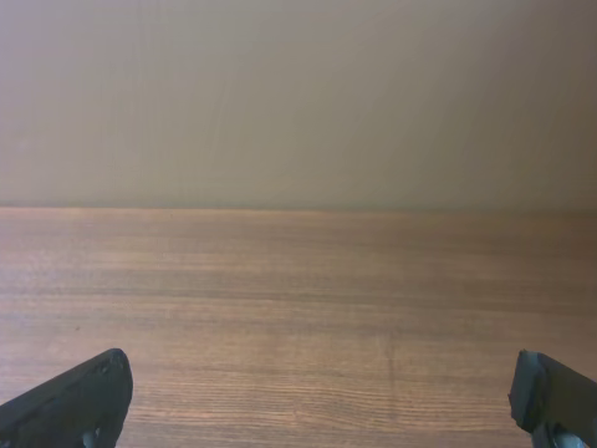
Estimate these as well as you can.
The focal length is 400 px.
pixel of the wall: (306, 101)
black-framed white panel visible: no
